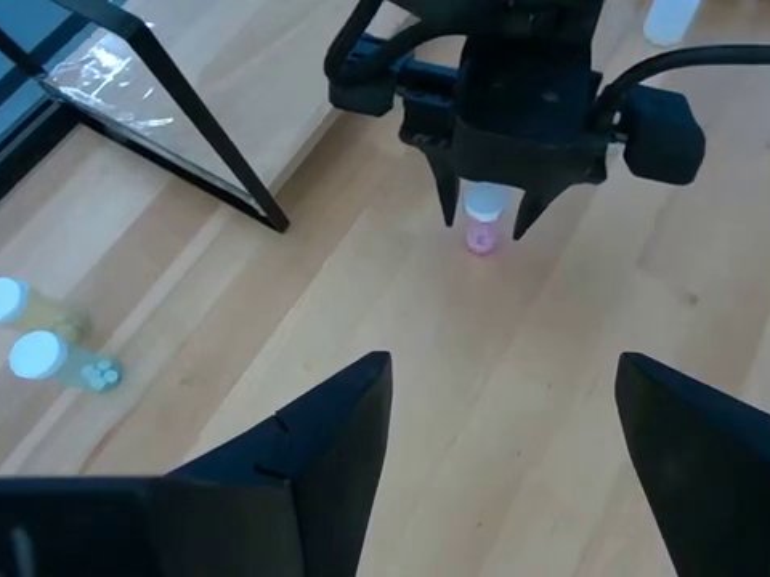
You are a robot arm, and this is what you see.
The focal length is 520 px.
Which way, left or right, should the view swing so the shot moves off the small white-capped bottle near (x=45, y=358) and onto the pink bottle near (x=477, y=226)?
right
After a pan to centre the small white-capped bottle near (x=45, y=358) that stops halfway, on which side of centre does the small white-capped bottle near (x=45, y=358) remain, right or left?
left
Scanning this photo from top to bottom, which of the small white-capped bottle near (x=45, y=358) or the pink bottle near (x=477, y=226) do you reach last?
the small white-capped bottle
